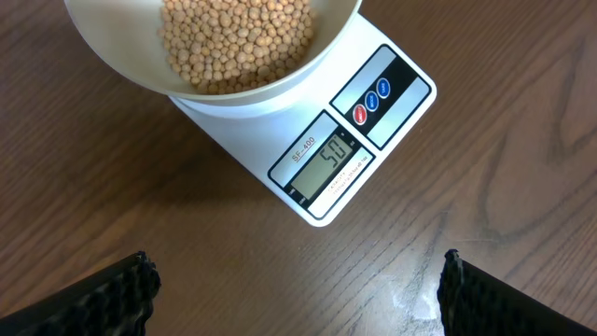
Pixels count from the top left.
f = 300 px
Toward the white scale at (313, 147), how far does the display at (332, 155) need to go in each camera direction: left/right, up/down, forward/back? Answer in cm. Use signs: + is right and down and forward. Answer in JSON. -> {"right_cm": -1.5, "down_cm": -0.6, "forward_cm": -0.1}
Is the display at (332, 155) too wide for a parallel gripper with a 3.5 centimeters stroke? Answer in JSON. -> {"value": false}
